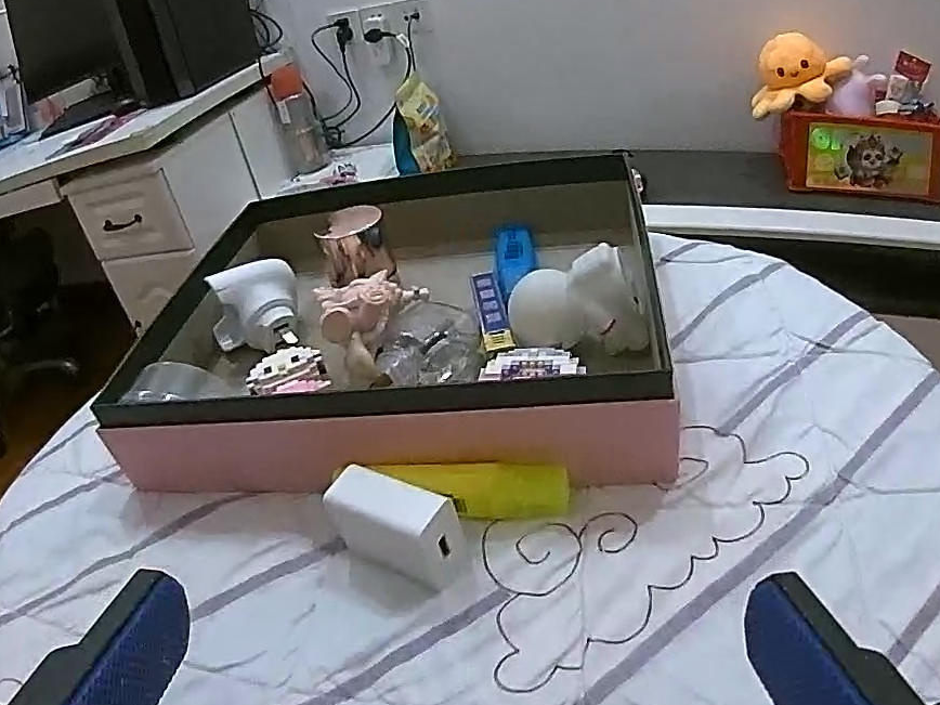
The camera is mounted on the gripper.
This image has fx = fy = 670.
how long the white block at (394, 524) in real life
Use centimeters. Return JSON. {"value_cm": 6.2}
